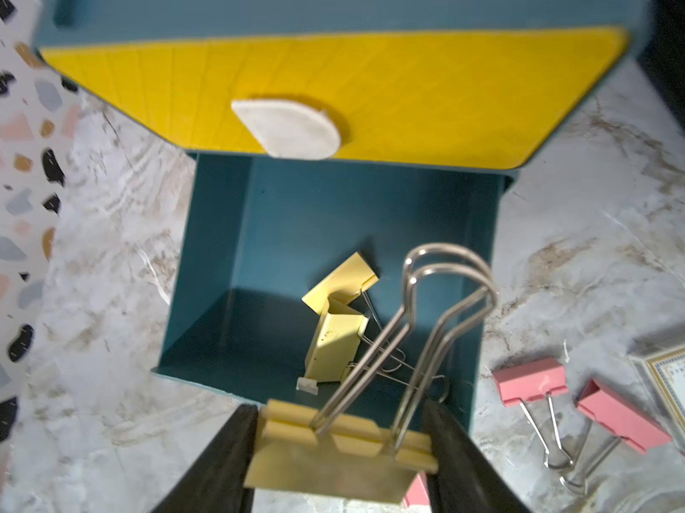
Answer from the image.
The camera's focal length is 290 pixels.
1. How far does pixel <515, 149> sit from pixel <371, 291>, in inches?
5.0 inches.
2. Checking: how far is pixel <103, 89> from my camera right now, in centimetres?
11.9 centimetres.
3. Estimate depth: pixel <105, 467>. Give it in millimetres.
331 millimetres.
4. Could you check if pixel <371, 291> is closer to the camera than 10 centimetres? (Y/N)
N.
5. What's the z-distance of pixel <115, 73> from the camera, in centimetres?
10.8 centimetres.
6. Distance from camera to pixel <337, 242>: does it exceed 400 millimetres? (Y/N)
N.
